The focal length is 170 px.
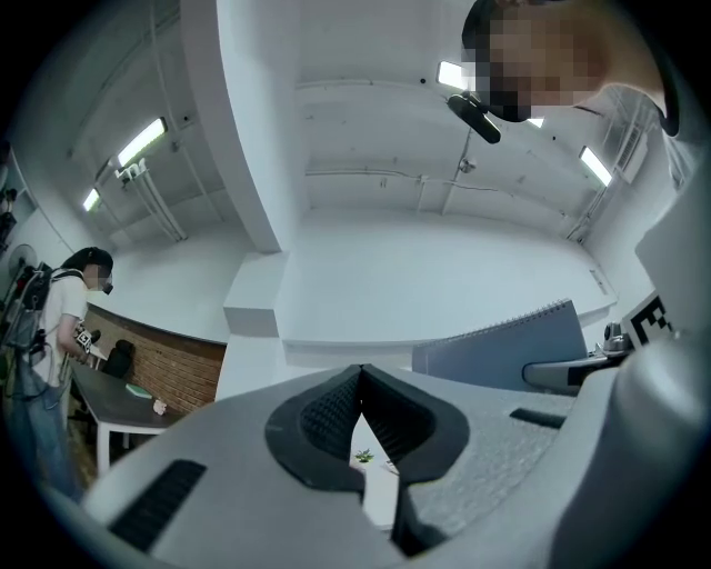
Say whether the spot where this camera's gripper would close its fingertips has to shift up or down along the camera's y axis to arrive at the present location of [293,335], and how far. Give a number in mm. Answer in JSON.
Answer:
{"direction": "down", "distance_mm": 310}

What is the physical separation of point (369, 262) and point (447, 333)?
84.8 cm

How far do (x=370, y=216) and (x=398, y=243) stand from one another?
555mm

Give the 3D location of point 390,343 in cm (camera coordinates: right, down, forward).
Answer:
(23.7, 42.8, 110.8)

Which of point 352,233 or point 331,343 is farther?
point 352,233

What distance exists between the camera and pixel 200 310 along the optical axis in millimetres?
1209

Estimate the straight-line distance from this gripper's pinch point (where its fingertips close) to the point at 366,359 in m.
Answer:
1.136

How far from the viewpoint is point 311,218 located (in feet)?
6.213

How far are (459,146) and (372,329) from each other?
7.405ft

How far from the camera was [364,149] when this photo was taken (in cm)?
163.5

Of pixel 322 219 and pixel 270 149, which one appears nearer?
pixel 270 149

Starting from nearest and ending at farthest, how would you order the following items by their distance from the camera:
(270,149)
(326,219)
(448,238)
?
(270,149)
(448,238)
(326,219)

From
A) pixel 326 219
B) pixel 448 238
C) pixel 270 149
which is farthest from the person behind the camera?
pixel 326 219

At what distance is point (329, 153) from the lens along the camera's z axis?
167.3 cm

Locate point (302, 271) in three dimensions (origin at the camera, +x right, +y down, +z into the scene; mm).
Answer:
(-464, -91, 1413)

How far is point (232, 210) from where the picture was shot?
75.54 inches

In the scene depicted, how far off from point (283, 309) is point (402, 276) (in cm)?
96.6

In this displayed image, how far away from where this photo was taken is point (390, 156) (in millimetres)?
1678

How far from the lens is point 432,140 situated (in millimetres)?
1480

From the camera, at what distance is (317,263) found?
1464 mm

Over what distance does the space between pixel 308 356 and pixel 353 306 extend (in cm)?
50.0

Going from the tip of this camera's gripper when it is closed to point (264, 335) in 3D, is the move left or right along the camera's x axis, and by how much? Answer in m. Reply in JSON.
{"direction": "left", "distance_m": 0.633}

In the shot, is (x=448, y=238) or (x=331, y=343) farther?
(x=448, y=238)

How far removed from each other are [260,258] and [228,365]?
844mm

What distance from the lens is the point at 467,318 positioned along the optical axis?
1.135 meters

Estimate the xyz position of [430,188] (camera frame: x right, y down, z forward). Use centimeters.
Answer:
(87.9, -111.4, 174.2)

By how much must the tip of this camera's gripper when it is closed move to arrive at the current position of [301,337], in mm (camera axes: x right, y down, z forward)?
(-377, 320, 964)
